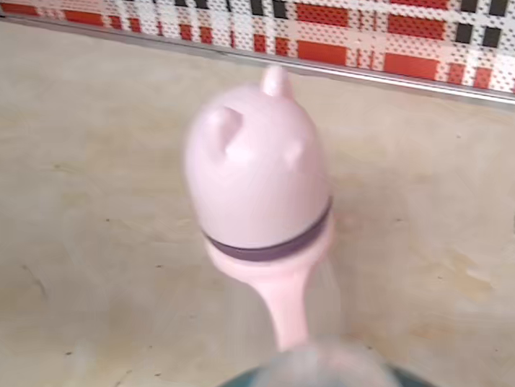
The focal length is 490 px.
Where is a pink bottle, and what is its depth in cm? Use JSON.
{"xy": [256, 164], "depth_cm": 20.6}
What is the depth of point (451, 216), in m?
0.429
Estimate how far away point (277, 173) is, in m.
0.209
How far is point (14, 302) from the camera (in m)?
0.386
